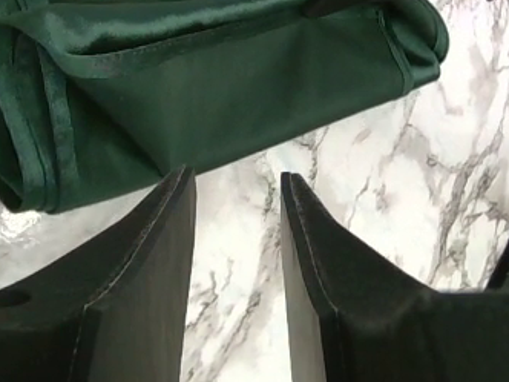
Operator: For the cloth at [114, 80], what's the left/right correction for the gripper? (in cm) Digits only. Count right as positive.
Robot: -4.2
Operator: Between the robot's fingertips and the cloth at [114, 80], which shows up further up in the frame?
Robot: the cloth at [114, 80]
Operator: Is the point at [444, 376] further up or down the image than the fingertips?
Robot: down
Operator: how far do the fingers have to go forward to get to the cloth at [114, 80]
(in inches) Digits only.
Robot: 2.1
